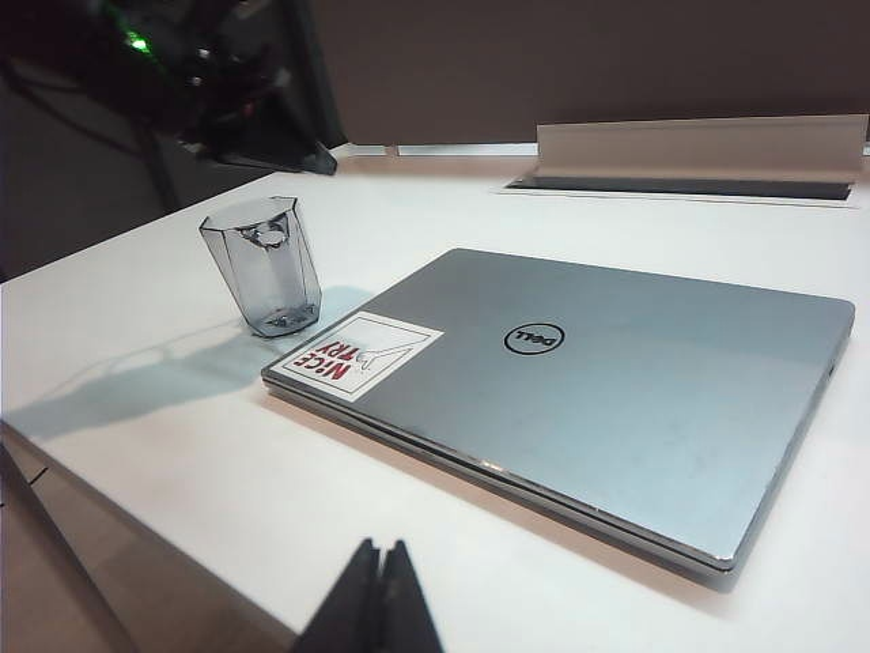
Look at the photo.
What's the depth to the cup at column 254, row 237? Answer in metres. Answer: I'd estimate 0.473 m.
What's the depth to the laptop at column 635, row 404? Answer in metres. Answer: I'd estimate 0.332 m.
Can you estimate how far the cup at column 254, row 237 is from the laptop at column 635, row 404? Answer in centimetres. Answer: About 30.5 cm, straight-line.
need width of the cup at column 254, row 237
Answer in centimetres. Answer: About 7.0 cm across.
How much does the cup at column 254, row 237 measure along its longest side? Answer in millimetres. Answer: 117 mm end to end.
